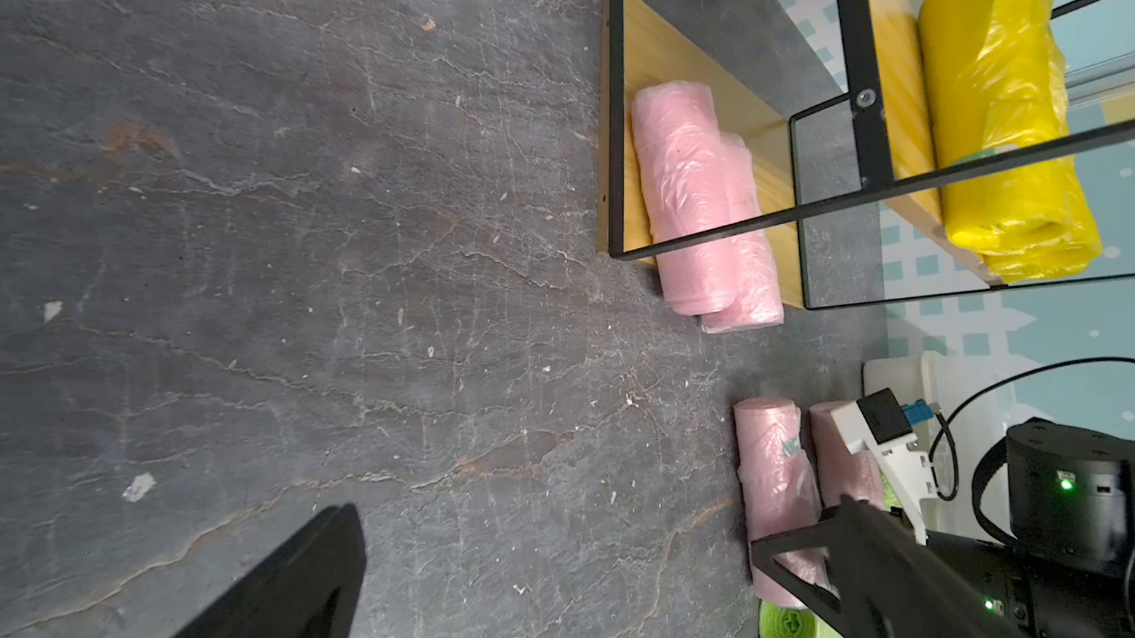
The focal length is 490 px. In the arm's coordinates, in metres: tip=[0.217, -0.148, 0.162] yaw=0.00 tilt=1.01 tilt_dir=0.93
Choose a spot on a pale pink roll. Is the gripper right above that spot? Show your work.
Pale pink roll: at (674, 108)
Going straight down, the gripper lands at: (338, 471)
Gap right in the picture ≈ 0.167 m
Gap up in the picture ≈ 0.203 m
Picture right, in the arm's axes = (cos(yaw), sin(yaw)) = (cos(0.00), sin(0.00)) = (1.000, 0.000)
Picture up, in the arm's axes = (-sin(yaw), cos(yaw)) = (0.000, 1.000)
Move = gap right × picture right + gap up × picture up = 0.167 × (1.000, 0.000) + 0.203 × (0.000, 1.000) = (0.167, 0.203) m
New position = tip + move = (0.217, -0.148) + (0.167, 0.203) = (0.384, 0.055) m
Length of the move = √(0.167² + 0.203²) = 0.263 m
Lined up (within 0.02 m)? 0.263 ≥ 0.02, so no
